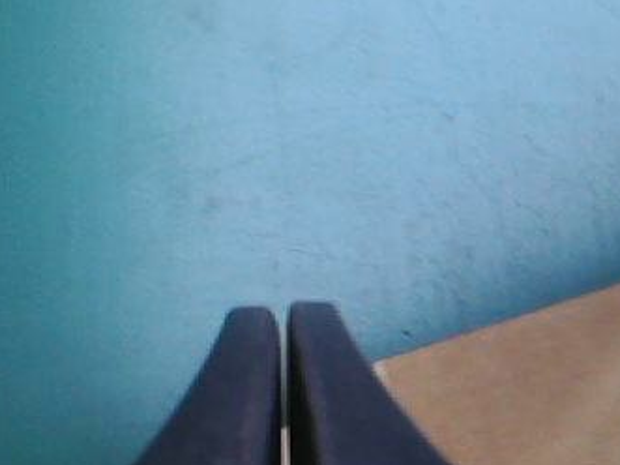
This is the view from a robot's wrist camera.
the spot at pixel <478, 47> depth value (centimetres): 40.9
dist the spot at pixel <270, 14> to the spot at pixel <484, 40> (centimetres): 9.7
the spot at pixel <60, 87> → the spot at pixel <579, 60> length (centimetres): 22.9
sensor-to-spot at pixel <60, 87> distance (centimetres): 36.8
the spot at pixel <270, 14> depth (centimetres): 39.2
